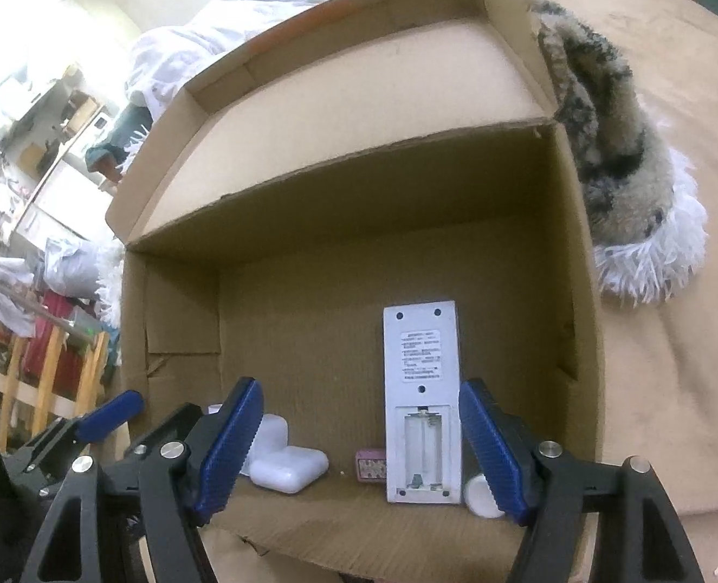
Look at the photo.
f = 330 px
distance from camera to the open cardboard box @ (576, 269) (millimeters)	103
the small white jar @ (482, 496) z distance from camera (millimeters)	145
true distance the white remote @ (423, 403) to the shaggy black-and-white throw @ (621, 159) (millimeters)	228
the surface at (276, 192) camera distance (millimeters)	153
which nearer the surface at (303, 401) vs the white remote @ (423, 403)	white remote @ (423, 403)
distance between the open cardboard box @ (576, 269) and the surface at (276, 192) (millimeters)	135
